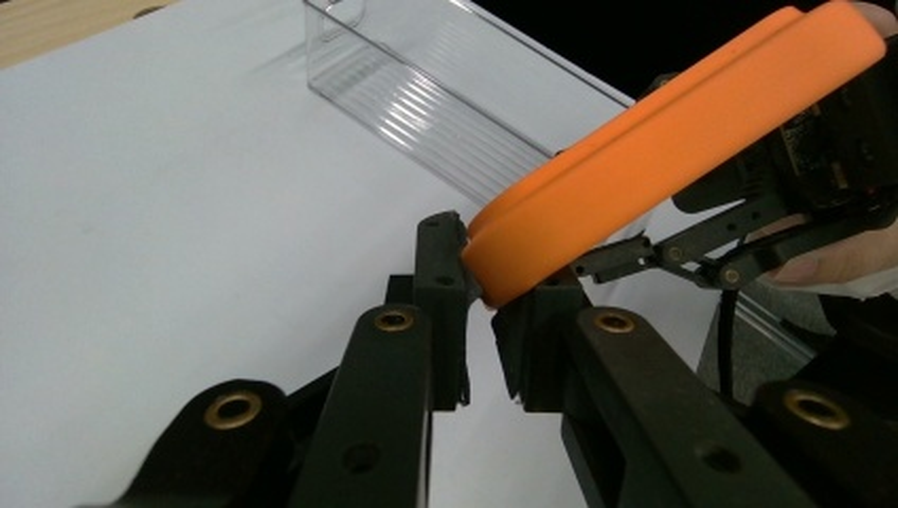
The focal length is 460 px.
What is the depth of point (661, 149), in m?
0.083
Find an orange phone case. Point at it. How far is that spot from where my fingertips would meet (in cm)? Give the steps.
Where the fingertips would meet: pixel (490, 262), depth ≈ 11.2 cm
Orange phone case: pixel (803, 51), depth ≈ 7.9 cm
Forward = object depth - fingertip depth = 7.9 - 11.2 = -3.3 cm
Right of the fingertips ≈ 5.2 cm
Down from the fingertips ≈ -3.7 cm
Straight-line distance = √(forward² + right² + down²) = √((-3.3)² + 5.2² + (-3.7)²) = 7.2 cm
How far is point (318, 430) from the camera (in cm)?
5.5
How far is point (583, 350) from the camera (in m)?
0.075
